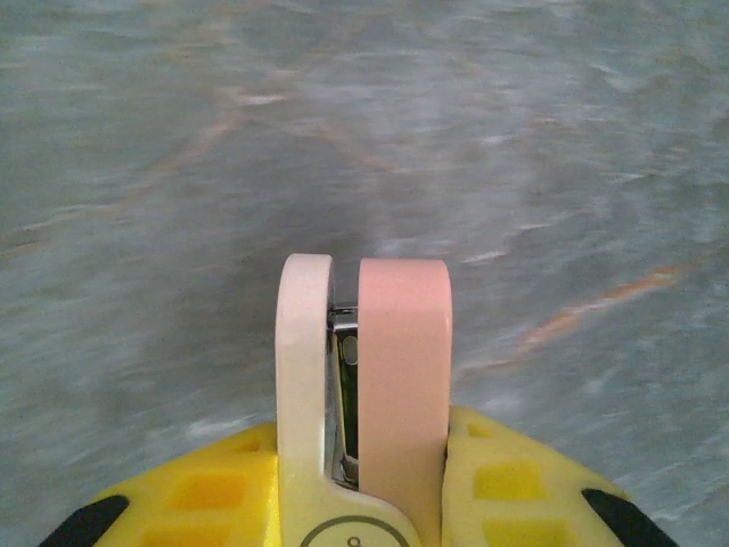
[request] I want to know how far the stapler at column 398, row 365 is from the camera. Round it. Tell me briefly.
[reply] 3 in, roughly.
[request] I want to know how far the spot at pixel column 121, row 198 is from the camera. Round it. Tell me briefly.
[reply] 4 in, roughly.
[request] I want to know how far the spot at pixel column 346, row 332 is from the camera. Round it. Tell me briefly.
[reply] 3 in, roughly.
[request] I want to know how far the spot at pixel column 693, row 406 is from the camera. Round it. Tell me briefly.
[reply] 6 in, roughly.
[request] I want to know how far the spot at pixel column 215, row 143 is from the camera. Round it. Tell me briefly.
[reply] 4 in, roughly.
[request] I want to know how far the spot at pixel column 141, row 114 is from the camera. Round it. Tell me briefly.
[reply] 4 in, roughly.
